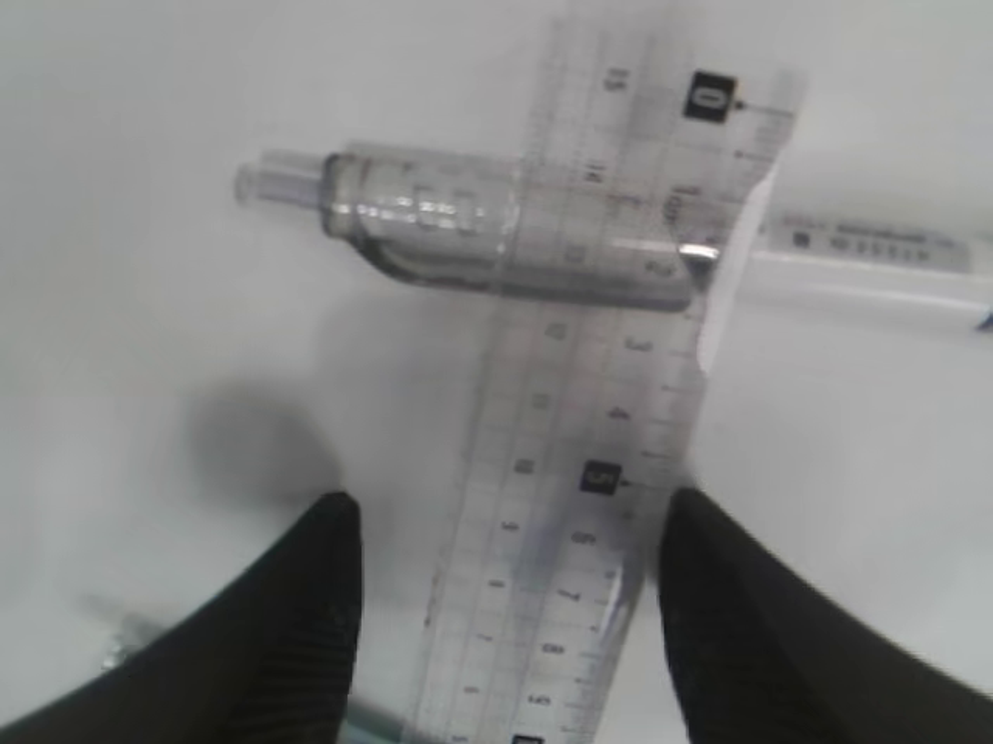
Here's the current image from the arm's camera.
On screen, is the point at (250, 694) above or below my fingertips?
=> In the photo, the point at (250, 694) is below the fingertips.
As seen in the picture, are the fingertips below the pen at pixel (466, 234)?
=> Yes.
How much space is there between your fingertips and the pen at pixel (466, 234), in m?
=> 0.053 m from the fingertips.
